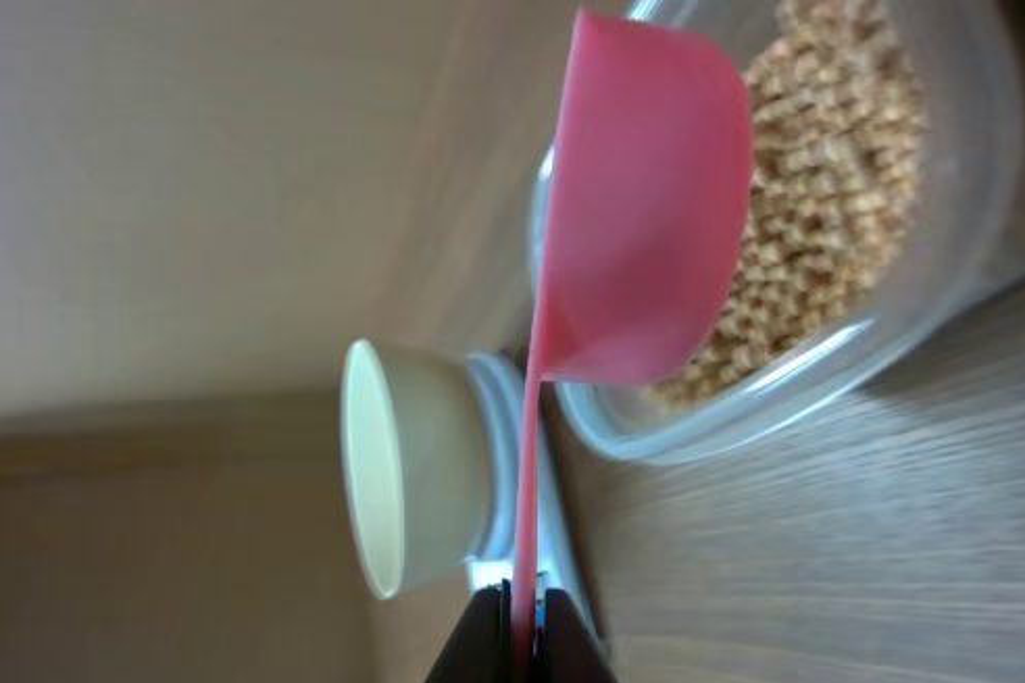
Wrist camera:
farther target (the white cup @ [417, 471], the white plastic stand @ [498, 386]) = The white plastic stand
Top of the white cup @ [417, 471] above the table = 4.1 inches
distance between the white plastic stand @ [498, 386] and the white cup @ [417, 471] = 3.3 inches
